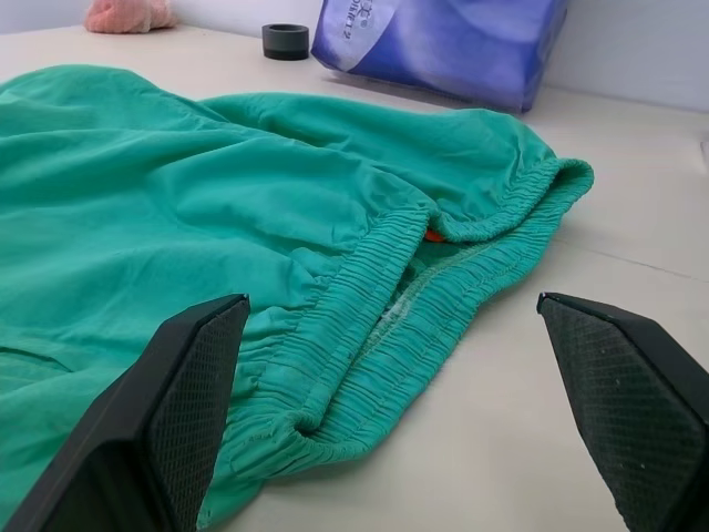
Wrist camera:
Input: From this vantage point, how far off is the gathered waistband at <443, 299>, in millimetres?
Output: 185 millimetres from the camera.
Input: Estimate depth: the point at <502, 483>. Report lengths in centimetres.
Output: I'd estimate 12.8 centimetres.
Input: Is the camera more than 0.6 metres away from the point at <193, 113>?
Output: no
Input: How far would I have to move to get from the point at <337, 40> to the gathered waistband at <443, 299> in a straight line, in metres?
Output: approx 0.386 metres
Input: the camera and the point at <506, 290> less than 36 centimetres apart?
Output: yes
